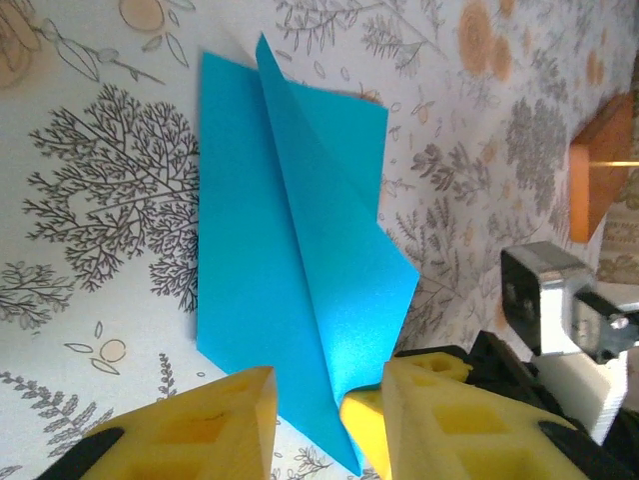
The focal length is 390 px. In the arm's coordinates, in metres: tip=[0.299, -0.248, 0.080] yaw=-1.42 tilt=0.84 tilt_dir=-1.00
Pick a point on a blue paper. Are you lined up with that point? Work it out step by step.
Blue paper: at (305, 287)
Spot straight below the gripper: (201, 321)
Error right in the picture ≈ 0.044 m
Error up in the picture ≈ 0.004 m
Picture right, in the arm's axes = (cos(yaw), sin(yaw)) = (cos(-1.42), sin(-1.42)) = (0.150, -0.989)
Picture up, in the arm's axes = (-sin(yaw), cos(yaw)) = (0.989, 0.150)
Move = error right × picture right + error up × picture up = 0.044 × (0.150, -0.989) + 0.004 × (0.989, 0.150) = (0.011, -0.043) m
New position = tip + move = (0.299, -0.248) + (0.011, -0.043) = (0.310, -0.291) m
Length of the move = √(0.011² + (-0.043)²) = 0.044 m
Lined up (within 0.02 m)? 0.044 ≥ 0.02, so no
